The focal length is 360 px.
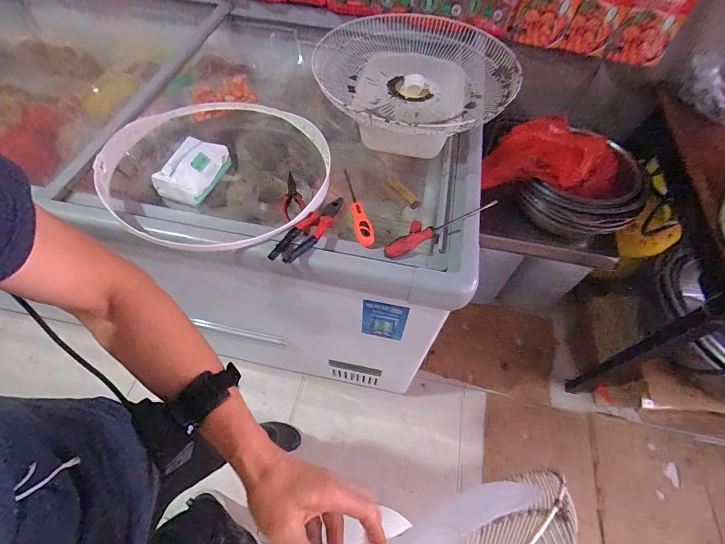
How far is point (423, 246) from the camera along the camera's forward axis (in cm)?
69.7

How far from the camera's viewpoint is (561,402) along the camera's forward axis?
128.9 cm

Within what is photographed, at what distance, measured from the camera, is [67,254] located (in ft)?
1.008

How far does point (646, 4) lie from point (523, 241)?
67.7 centimetres

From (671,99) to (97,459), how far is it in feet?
4.868

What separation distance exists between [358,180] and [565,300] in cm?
100.7

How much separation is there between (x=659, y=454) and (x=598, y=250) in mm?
730

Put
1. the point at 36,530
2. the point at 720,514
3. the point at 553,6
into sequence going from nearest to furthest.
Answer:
the point at 36,530
the point at 553,6
the point at 720,514

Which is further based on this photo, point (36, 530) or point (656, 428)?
point (656, 428)

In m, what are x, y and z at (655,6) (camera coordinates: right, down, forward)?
(0.771, -0.699, 0.945)

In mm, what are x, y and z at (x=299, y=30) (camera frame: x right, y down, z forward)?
(-210, -801, 1189)

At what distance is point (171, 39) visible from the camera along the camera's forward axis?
1.212 meters

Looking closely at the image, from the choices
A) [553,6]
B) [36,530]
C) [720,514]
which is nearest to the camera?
[36,530]

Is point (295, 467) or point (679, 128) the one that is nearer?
point (295, 467)

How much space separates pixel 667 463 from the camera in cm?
118.1

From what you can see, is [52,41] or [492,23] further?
[52,41]

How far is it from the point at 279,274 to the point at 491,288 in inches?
36.87

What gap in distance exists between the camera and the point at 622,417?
124.6cm

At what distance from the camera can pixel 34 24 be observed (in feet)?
3.965

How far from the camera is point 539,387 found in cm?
130.1

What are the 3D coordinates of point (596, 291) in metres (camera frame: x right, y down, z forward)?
(0.907, 0.075, 1.393)

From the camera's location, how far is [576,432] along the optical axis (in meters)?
1.246

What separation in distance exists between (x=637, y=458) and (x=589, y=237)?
0.772 m
